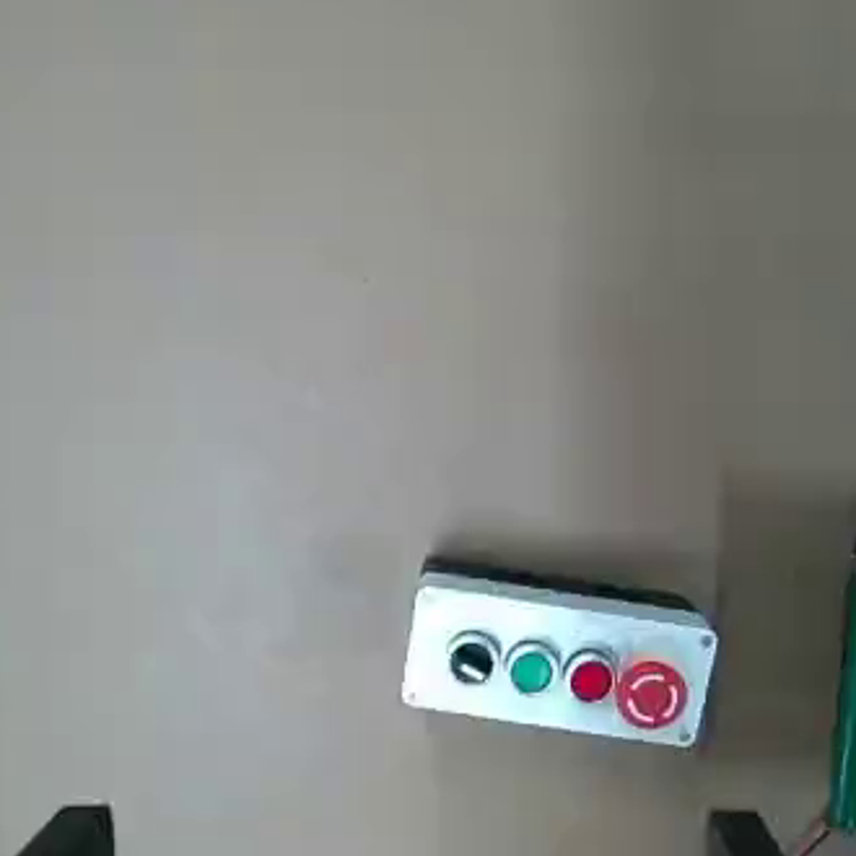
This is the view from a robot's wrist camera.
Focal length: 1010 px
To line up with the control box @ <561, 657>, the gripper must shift right.
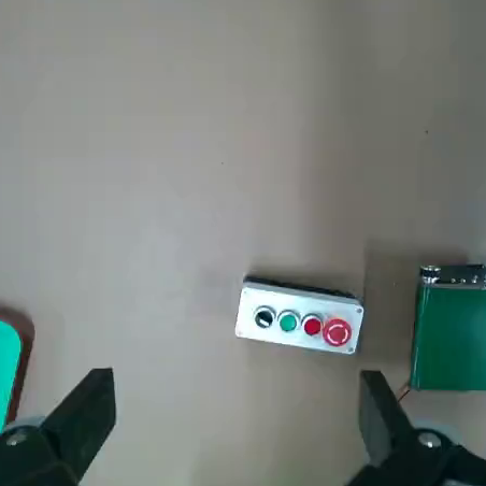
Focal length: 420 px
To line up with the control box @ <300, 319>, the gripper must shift right.
